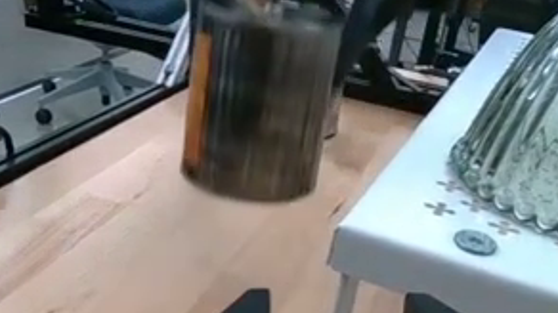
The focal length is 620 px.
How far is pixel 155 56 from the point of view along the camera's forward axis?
831 millimetres

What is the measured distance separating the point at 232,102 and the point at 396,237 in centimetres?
16.0

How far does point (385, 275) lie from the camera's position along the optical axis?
5.52 inches

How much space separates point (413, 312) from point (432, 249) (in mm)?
42

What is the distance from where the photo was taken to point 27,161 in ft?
1.615

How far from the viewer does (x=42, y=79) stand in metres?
3.092

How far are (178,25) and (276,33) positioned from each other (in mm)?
530

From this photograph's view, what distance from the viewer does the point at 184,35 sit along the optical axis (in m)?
0.740

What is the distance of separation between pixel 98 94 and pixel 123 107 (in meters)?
2.480

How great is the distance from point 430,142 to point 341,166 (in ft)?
1.185

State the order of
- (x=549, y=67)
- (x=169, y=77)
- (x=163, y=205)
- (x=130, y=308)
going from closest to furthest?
(x=549, y=67), (x=130, y=308), (x=163, y=205), (x=169, y=77)

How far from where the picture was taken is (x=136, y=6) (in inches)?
34.60

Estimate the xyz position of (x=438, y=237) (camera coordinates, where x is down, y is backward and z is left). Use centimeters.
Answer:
(1.9, -14.2, -3.7)

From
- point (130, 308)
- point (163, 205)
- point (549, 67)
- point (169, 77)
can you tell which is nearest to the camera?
point (549, 67)

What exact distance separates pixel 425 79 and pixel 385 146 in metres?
0.192

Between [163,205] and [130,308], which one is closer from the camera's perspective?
[130,308]

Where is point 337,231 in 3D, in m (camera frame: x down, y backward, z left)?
(0.018, -0.143, -0.014)

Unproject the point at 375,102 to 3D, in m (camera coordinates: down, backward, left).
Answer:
(-0.064, -0.750, -0.115)

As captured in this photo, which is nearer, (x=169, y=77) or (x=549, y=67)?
(x=549, y=67)

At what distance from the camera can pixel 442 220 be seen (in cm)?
15.0

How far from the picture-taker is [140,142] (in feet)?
1.846

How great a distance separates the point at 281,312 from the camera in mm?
356
